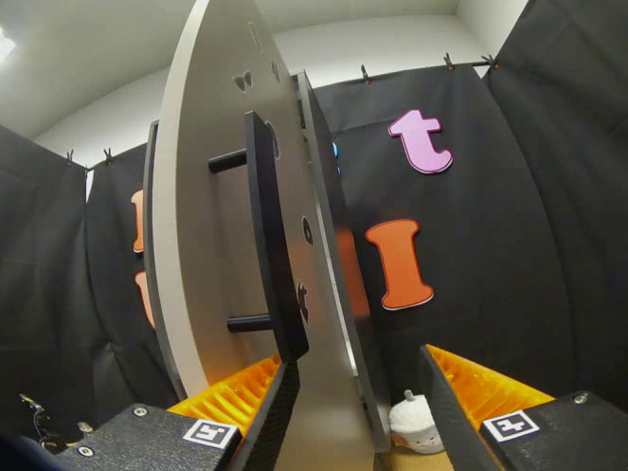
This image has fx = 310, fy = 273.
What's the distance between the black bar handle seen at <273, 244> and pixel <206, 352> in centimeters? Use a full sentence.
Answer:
As the crow flies, the black bar handle seen at <273, 244> to pixel <206, 352> is 6.4 cm.
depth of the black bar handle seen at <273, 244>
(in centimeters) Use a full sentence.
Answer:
From the viewpoint of this photo, the black bar handle seen at <273, 244> is 14.2 cm away.
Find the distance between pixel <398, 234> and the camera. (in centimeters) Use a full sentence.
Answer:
Pixel <398, 234> is at a depth of 72.4 cm.
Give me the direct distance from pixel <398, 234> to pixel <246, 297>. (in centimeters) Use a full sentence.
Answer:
Measured point to point, pixel <398, 234> and pixel <246, 297> are 61.9 cm apart.
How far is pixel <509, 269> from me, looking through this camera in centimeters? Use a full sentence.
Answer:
Seen from the camera, pixel <509, 269> lies at a depth of 63.8 cm.
